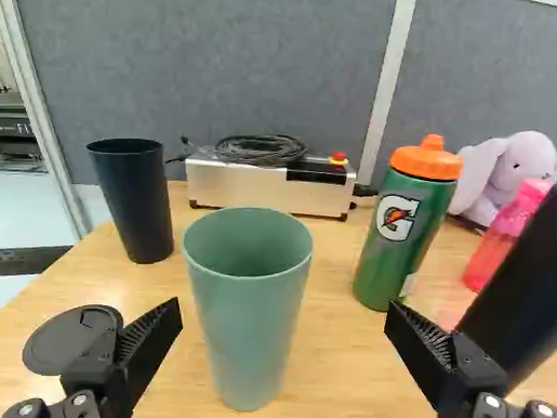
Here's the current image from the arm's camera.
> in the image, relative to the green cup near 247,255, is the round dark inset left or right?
left
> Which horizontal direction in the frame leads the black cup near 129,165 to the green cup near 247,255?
right
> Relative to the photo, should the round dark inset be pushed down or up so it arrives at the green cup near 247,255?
up
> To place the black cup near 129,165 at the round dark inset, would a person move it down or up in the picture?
down
